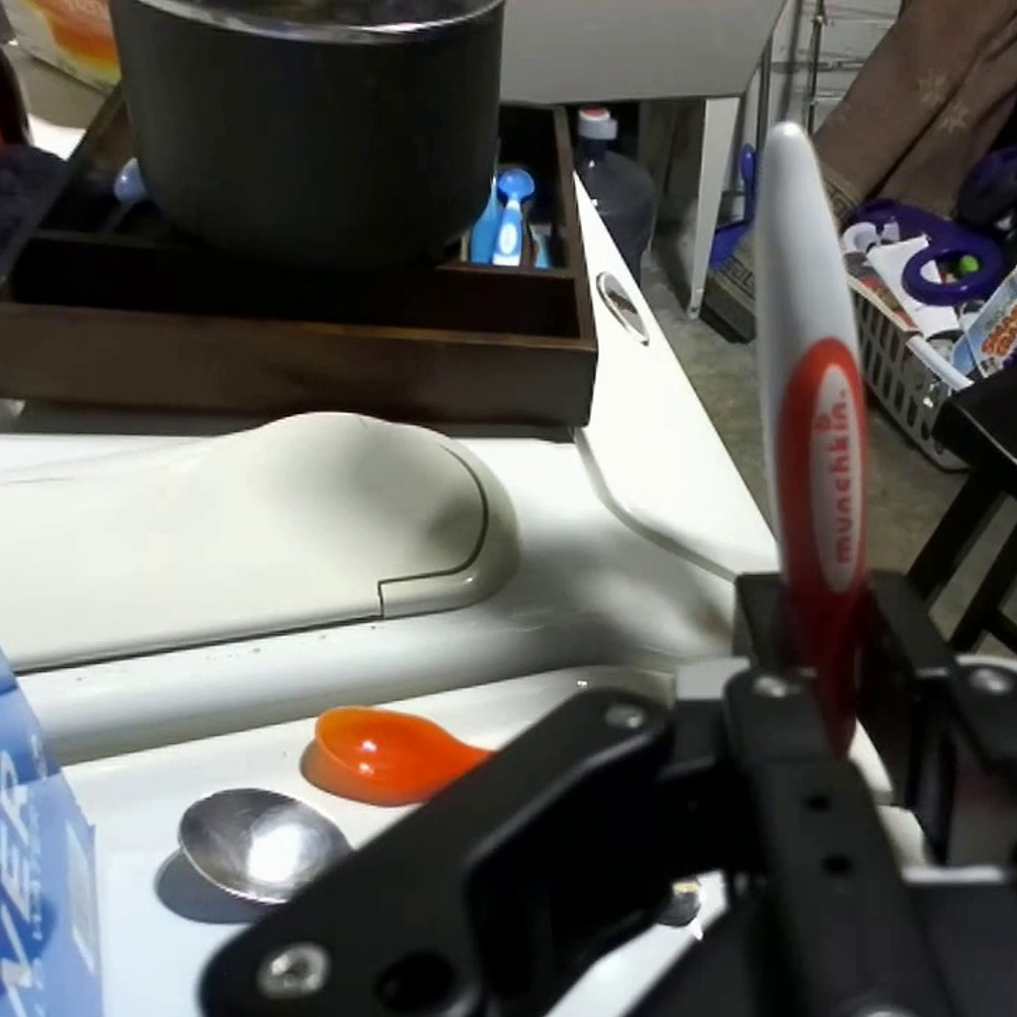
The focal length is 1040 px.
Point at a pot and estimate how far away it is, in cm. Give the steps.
Pixel: (304, 126)
Endpoints: (133, 135), (497, 135)
Apparent span = 497 - 133 = 364 px
Actual span ~ 17.8 cm
Depth = focal length * actual span / apparent span = 1040 * 17.8 / 364 = 50.9 cm
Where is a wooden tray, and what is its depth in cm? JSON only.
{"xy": [293, 352], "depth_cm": 51.1}
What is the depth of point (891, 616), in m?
0.149
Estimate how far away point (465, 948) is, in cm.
8.7
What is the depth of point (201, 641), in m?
0.426
